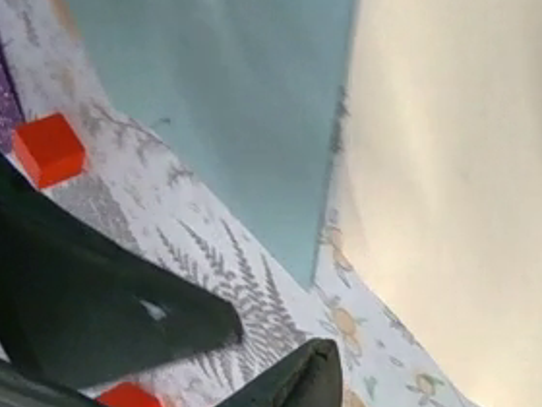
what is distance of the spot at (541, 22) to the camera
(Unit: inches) 7.2 inches
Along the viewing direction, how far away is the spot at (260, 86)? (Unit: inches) 11.6 inches
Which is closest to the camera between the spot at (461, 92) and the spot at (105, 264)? The spot at (461, 92)
